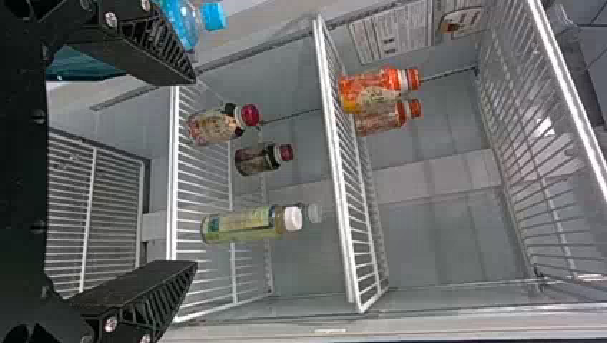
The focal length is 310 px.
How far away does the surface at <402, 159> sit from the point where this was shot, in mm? ~756 millimeters
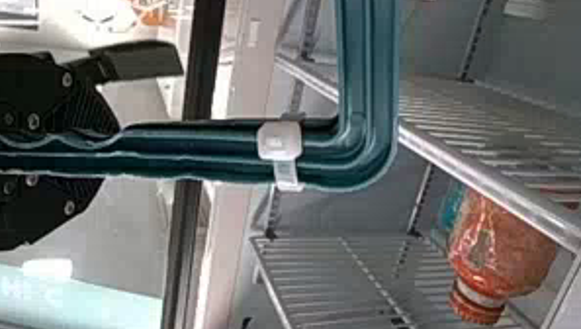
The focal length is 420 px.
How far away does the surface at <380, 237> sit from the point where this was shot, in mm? ~781 millimeters
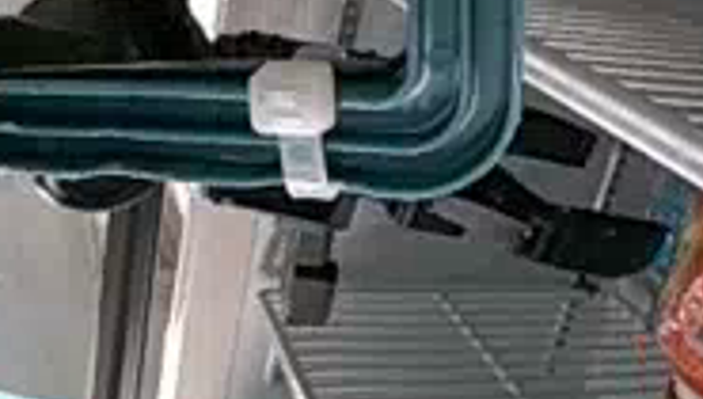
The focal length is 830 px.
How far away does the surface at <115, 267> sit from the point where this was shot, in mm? ~622 millimeters
